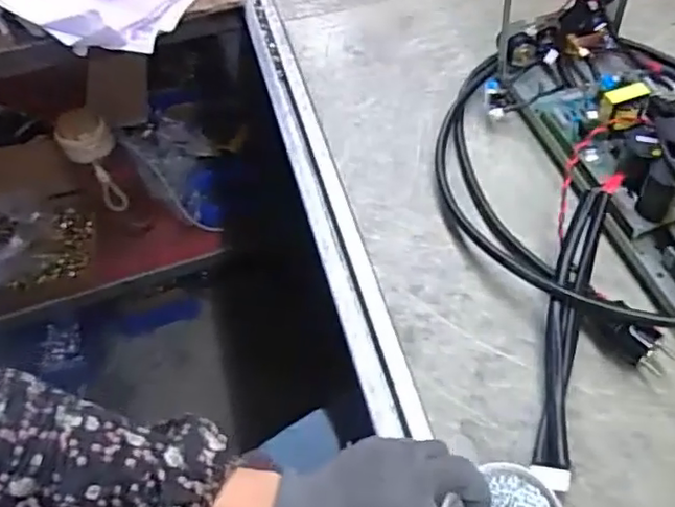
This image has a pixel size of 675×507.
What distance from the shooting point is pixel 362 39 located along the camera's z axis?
74.6 centimetres

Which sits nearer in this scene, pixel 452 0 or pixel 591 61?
pixel 591 61

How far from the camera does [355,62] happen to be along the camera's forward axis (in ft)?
2.385

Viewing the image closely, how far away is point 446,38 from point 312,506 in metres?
0.556

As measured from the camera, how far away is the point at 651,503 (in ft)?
1.440

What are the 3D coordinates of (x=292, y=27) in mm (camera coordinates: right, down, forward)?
(-53, -279, 774)

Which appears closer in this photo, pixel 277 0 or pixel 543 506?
pixel 543 506

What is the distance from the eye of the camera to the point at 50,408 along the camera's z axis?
1.426ft

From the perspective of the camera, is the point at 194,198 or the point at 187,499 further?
the point at 194,198

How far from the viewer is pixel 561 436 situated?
46.8cm

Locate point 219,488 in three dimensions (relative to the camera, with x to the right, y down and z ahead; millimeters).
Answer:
(-66, 140, 416)

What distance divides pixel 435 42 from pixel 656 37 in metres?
0.283

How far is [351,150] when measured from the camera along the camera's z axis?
0.662m

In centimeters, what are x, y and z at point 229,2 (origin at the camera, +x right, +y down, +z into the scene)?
(-12.7, -30.8, 77.8)

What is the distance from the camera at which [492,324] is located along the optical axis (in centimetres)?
53.1

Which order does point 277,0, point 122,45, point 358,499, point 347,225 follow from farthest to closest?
point 277,0 → point 122,45 → point 347,225 → point 358,499

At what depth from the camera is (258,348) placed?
1131 millimetres

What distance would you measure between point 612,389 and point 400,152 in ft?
1.012

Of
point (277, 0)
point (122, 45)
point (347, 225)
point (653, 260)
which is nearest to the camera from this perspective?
point (653, 260)

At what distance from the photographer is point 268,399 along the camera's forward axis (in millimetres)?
1083

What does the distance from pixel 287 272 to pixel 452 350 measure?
629 millimetres

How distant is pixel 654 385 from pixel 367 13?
1.818ft

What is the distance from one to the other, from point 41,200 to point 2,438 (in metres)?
0.818
